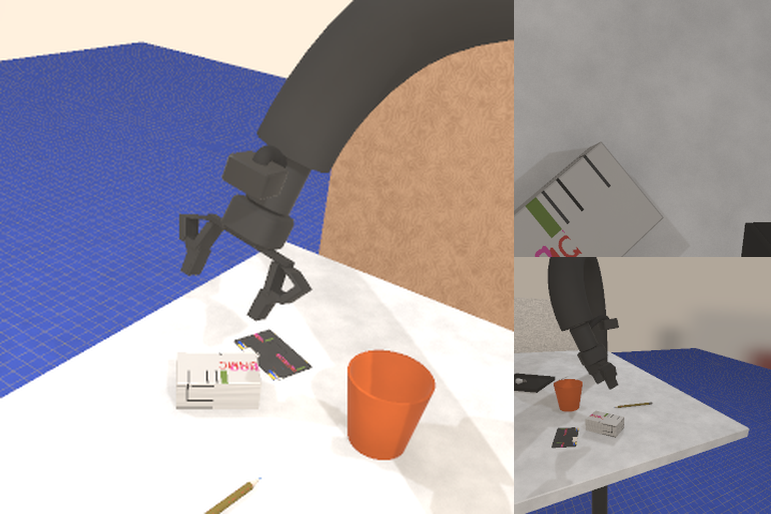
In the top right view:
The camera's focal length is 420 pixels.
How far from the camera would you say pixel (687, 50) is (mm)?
Roughly 282 mm.
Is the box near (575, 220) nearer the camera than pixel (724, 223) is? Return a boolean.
True
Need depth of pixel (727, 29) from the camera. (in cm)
Roughly 29.3 cm.
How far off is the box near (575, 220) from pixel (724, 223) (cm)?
Roughly 10.6 cm.
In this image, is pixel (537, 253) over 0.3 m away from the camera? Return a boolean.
False
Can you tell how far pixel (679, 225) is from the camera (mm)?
Roughly 263 mm.
